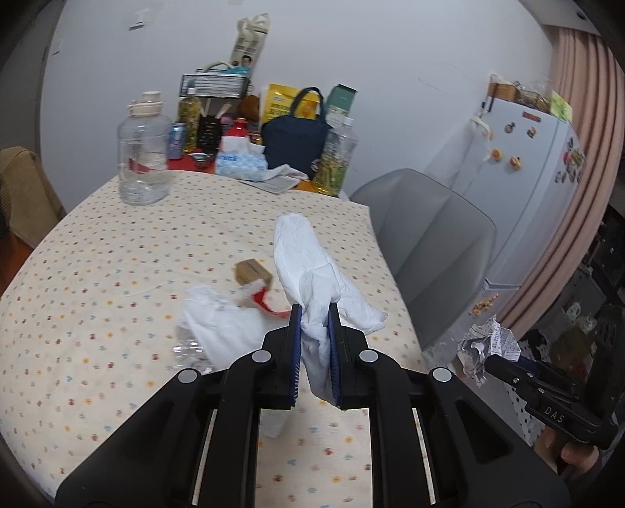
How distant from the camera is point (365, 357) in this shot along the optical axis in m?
0.075

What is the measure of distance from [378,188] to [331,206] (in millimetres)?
200

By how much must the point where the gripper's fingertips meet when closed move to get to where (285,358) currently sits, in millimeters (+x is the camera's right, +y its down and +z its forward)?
(-9, 3, -51)

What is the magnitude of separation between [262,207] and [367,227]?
0.259 m

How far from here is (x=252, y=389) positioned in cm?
6.0

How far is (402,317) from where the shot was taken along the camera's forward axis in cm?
35.4

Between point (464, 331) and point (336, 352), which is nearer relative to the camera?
point (336, 352)

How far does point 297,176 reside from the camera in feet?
2.326

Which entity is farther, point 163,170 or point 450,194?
point 450,194

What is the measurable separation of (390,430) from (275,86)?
0.915 metres

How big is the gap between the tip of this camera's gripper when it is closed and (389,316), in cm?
25.5

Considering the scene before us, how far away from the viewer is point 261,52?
721 mm

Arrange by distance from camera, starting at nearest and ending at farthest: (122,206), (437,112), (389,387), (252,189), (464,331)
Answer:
1. (389,387)
2. (122,206)
3. (252,189)
4. (437,112)
5. (464,331)

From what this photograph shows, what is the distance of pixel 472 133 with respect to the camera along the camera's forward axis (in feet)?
3.117

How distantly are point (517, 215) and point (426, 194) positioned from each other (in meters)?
0.544

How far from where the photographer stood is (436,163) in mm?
1077

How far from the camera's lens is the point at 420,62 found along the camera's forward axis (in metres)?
0.777

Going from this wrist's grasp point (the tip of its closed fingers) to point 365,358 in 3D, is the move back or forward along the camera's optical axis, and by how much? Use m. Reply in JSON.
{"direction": "back", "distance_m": 0.056}

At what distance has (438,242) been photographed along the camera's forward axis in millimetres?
613

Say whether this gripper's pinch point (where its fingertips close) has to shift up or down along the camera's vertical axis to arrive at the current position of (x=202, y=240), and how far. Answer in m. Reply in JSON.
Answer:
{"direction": "up", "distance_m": 0.052}

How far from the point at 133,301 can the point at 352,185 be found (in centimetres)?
106.2

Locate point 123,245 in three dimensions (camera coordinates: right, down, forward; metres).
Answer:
(-0.301, -0.007, 0.298)

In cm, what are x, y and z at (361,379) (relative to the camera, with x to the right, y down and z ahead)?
(1.6, 4.2, 7.0)

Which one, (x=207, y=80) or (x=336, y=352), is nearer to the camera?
(x=336, y=352)

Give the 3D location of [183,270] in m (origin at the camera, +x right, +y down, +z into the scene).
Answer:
(-0.181, 0.029, 0.304)

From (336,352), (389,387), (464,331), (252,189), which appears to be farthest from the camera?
(464,331)

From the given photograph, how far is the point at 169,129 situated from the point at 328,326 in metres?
0.475
